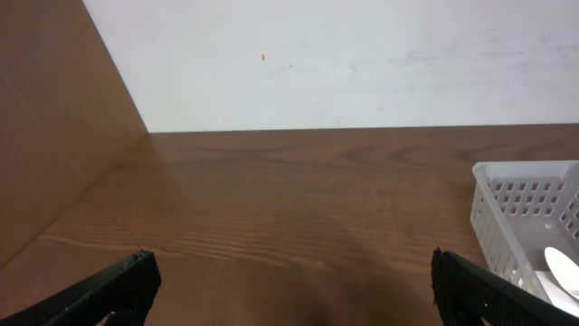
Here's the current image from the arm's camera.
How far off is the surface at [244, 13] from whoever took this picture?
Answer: about 549 mm
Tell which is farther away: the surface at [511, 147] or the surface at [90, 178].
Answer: the surface at [90, 178]
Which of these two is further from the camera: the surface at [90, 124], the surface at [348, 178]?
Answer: the surface at [90, 124]
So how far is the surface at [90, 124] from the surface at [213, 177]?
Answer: about 295 mm
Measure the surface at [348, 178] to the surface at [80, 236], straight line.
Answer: about 471 mm
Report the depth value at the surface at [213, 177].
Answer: about 578 mm
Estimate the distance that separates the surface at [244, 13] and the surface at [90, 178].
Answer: about 466 mm
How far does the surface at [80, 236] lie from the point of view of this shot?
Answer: about 495 mm
